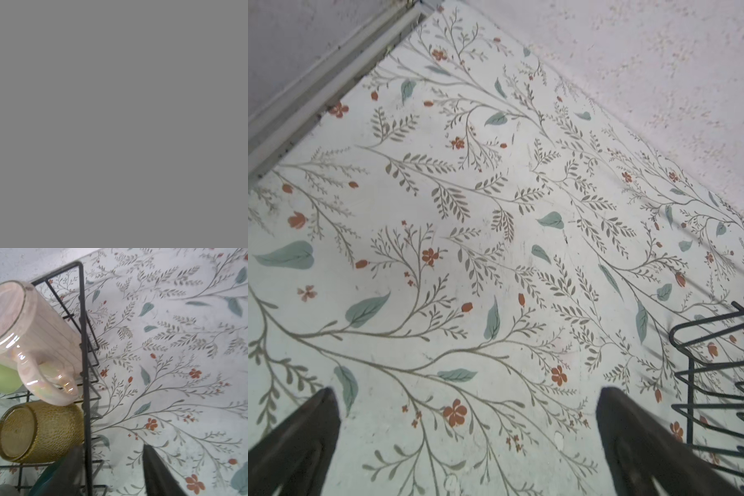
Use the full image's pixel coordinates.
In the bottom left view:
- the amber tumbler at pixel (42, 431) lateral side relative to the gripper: Left.
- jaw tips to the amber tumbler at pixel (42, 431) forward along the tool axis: 4 centimetres.
